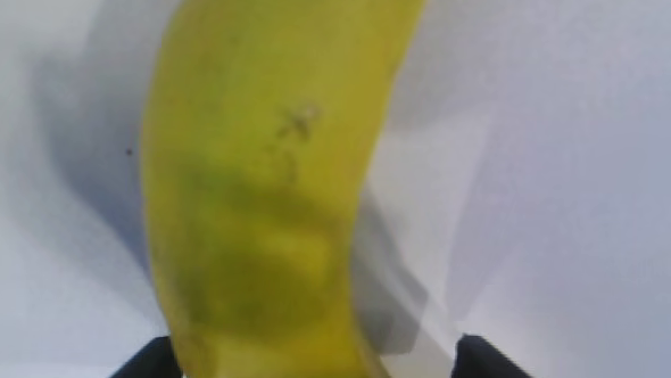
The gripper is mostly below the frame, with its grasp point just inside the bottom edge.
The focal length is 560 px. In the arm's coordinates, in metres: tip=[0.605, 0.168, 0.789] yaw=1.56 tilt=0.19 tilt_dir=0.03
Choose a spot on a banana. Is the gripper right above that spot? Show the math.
Banana: at (278, 65)
Where the gripper would land: (318, 377)
Offset right in the picture ~ -0.006 m
Offset up in the picture ~ 0.070 m
Picture right, in the arm's axes = (cos(yaw), sin(yaw)) = (cos(1.56), sin(1.56)) = (0.011, 1.000)
Picture up, in the arm's axes = (-sin(yaw), cos(yaw)) = (-1.000, 0.011)
Move = offset right * picture right + offset up * picture up = -0.006 * (0.011, 1.000) + 0.070 * (-1.000, 0.011) = (-0.070, -0.005) m
New position = tip + move = (0.605, 0.168) + (-0.070, -0.005) = (0.535, 0.163) m
Distance to move = sqrt((-0.070)**2 + (-0.005)**2) = 0.070 m
Lined up (within 0.02 m)? 0.070 >= 0.02, so no
